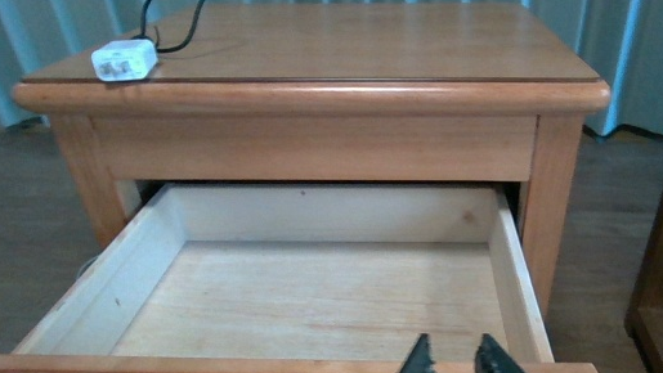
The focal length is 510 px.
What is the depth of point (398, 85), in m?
0.40
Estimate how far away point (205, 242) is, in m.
0.55
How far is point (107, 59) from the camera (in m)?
0.39
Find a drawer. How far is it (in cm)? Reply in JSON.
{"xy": [250, 318], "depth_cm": 45.7}
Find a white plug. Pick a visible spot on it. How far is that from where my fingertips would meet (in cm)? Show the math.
Where the fingertips would meet: pixel (441, 346), depth ≈ 10.0 cm
White plug: pixel (121, 61), depth ≈ 39.0 cm
Forward = object depth - fingertip depth = 39.0 - 10.0 = 29.0 cm
Right of the fingertips ≈ -22.3 cm
Down from the fingertips ≈ -15.3 cm
Straight-line distance = √(forward² + right² + down²) = √(29.0² + (-22.3)² + (-15.3)²) = 39.7 cm
